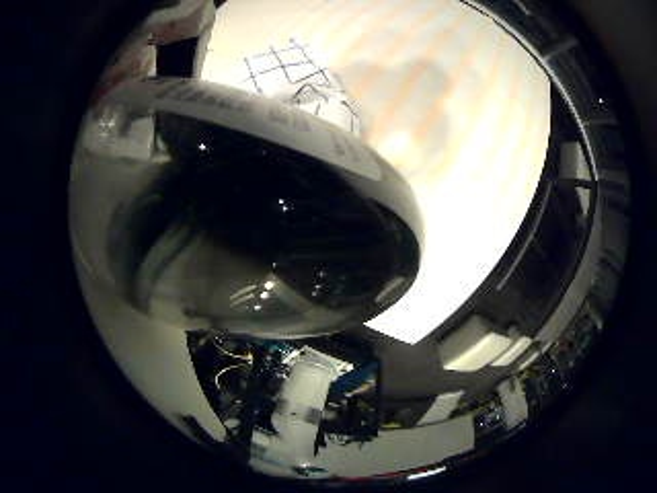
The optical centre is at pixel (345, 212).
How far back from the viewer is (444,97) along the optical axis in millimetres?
220

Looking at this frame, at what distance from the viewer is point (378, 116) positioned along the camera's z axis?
0.241m

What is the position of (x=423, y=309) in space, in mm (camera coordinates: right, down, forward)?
(155, 223, 269)

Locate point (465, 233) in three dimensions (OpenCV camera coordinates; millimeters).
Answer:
(211, 54, 243)

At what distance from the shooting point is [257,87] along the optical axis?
0.686 feet

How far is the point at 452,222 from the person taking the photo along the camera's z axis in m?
0.245

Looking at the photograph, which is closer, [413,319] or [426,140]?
[426,140]

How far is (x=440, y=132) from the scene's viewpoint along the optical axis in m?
0.230

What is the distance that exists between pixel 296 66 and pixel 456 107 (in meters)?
0.303

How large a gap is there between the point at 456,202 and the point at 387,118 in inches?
7.46

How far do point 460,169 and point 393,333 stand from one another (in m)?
0.377

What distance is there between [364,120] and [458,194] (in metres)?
0.208

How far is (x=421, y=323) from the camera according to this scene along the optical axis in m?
0.274

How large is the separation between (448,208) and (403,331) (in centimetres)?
29.4

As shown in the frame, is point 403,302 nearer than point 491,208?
No

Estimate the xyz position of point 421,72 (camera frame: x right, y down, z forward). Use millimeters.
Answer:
(135, -249, 219)

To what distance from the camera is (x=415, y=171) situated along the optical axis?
24.4 cm

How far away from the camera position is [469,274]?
0.820ft

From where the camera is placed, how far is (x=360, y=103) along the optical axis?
0.241 metres

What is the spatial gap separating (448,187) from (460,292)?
0.745 ft
